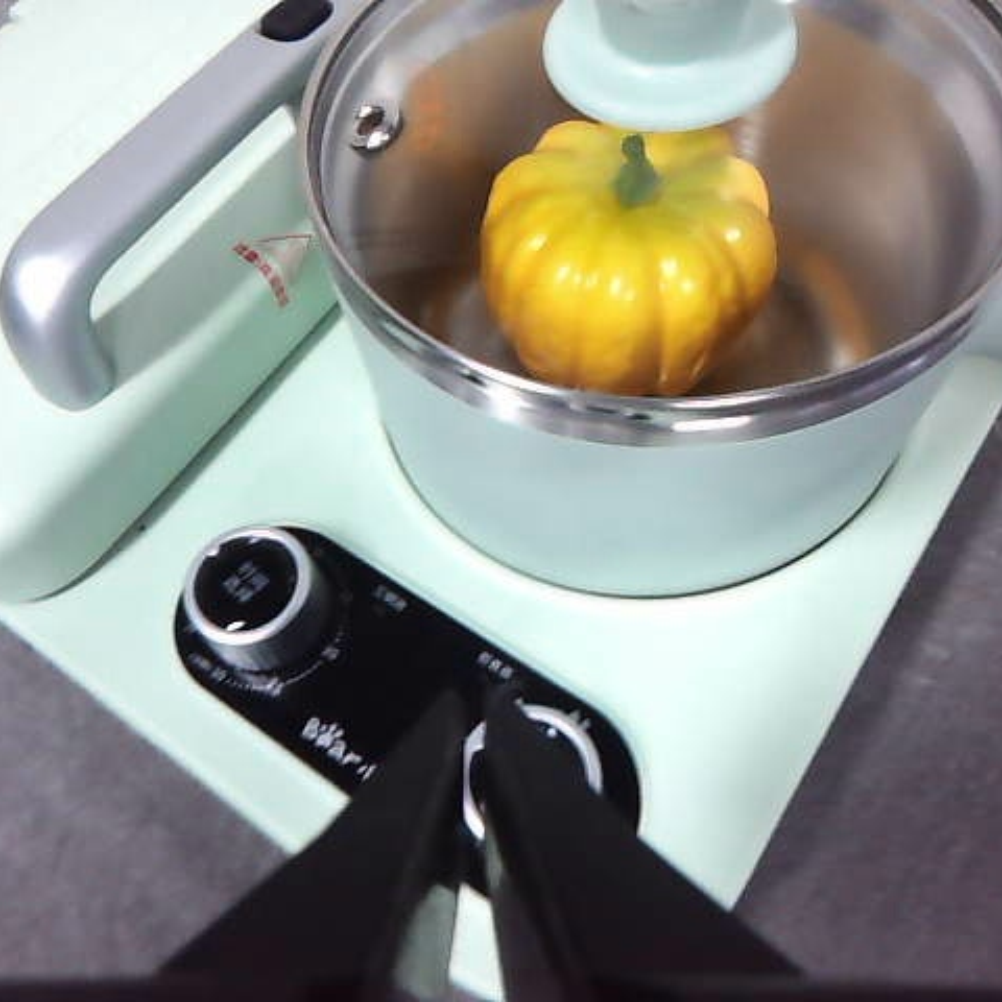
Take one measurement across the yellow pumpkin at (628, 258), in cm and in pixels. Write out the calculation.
Actual span ≈ 7.7 cm
Edges: (482, 252), (776, 266)
Span in the image = √((776 − 482)² + (266 − 252)²) = 294 px
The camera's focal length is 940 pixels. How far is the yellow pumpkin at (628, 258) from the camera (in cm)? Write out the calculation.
Distance from the camera = focal length × actual span ÷ span in the image = 940 × 7.7 ÷ 294 = 24.6 cm
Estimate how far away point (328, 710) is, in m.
0.240
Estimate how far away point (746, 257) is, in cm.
24.2
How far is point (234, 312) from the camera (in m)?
0.270
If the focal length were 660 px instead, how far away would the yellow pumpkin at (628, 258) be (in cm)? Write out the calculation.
Distance from the camera = focal length × actual span ÷ span in the image = 660 × 7.7 ÷ 294 = 17.3 cm
